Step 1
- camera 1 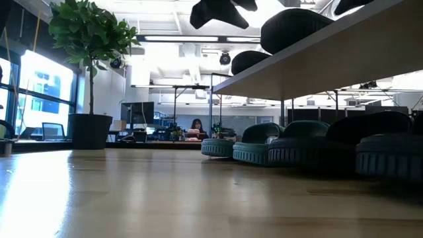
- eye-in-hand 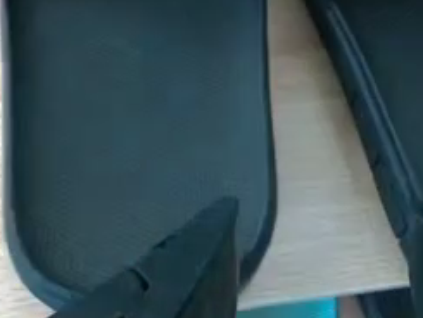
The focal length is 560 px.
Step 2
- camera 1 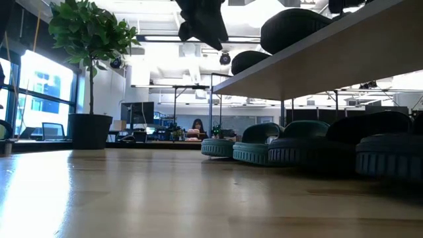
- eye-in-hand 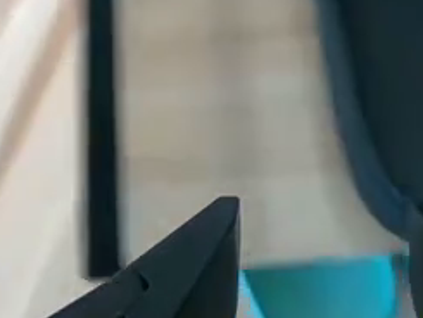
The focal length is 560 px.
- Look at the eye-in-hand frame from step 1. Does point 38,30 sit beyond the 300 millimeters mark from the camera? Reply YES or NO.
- NO
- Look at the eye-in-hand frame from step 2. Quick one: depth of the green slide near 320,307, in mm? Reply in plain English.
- 310 millimeters from the camera.
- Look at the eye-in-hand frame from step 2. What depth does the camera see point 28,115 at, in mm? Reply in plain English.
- Point 28,115 sits about 365 millimeters away.
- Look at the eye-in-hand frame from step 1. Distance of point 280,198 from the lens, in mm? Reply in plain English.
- About 197 millimeters.
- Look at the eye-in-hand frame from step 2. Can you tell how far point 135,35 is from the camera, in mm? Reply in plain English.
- The depth is 207 millimeters.
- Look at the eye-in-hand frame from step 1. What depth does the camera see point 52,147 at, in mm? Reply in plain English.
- It's about 188 millimeters away.
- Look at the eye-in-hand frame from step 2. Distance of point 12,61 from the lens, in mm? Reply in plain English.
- I'd estimate 375 millimeters.
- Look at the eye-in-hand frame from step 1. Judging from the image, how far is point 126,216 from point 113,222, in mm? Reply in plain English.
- Roughly 4 millimeters in a straight line.
